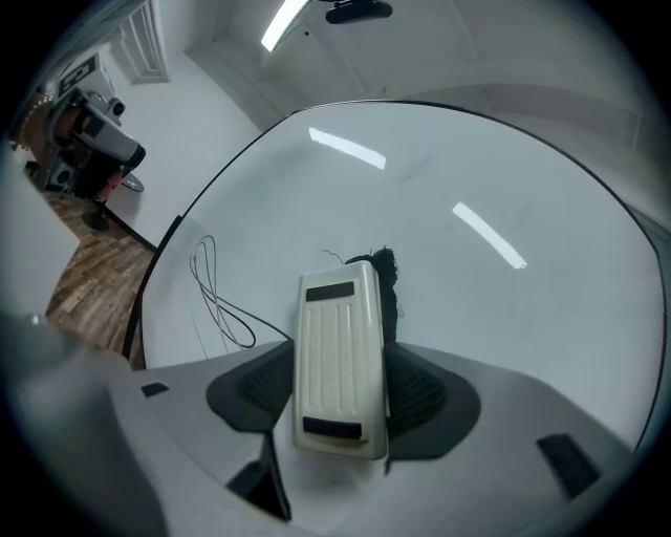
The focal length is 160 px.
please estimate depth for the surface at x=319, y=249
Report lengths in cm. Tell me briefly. Looking through the camera, the surface at x=319, y=249 is about 15.0 cm away.
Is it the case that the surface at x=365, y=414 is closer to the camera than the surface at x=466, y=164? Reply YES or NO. YES.
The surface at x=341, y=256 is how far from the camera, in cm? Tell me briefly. The estimated depth of the surface at x=341, y=256 from the camera is 14.0 cm.
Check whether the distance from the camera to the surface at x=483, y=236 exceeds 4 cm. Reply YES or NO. YES.
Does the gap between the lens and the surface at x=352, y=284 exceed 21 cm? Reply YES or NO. NO.
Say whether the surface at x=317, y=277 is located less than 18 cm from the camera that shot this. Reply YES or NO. YES.
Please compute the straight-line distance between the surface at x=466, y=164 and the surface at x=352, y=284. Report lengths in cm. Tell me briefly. Between the surface at x=466, y=164 and the surface at x=352, y=284, the distance is 19.7 cm.
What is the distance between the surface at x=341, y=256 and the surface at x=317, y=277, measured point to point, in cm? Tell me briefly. Taking depth into account, the surface at x=341, y=256 and the surface at x=317, y=277 are 4.2 cm apart.
